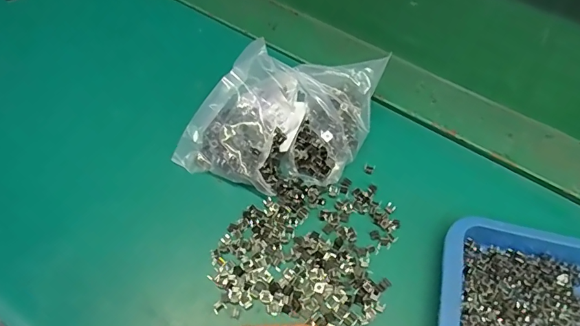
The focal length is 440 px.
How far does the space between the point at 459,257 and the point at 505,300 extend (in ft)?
0.14

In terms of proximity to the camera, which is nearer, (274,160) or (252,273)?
(252,273)

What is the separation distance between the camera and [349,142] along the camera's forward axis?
35.6 cm

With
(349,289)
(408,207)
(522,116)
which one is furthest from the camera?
(522,116)

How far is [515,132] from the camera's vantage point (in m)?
0.37

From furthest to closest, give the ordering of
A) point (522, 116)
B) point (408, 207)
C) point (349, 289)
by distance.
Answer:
point (522, 116)
point (408, 207)
point (349, 289)

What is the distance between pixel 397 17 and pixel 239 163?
245mm

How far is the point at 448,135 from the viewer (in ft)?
1.22

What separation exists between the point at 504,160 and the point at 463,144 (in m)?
0.03

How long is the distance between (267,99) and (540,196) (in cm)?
23.0

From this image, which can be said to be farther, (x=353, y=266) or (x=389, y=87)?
(x=389, y=87)

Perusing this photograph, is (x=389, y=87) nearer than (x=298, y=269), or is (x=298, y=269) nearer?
(x=298, y=269)

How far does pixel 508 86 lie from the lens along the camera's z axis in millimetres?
409

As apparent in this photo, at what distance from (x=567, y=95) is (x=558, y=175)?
94mm

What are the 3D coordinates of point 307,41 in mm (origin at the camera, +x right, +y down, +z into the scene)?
(16, -117, 424)

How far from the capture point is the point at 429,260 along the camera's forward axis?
0.33 meters

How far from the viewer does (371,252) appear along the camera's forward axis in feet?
1.07

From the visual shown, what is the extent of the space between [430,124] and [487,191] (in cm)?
7.1

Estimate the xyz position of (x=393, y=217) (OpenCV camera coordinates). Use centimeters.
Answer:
(7.9, 4.2, 33.8)

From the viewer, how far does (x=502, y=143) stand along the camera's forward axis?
368 mm

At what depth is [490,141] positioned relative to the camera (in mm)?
368

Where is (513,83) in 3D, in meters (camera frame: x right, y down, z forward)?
(0.206, -0.073, 0.410)

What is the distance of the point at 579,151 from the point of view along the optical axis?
36.1 cm
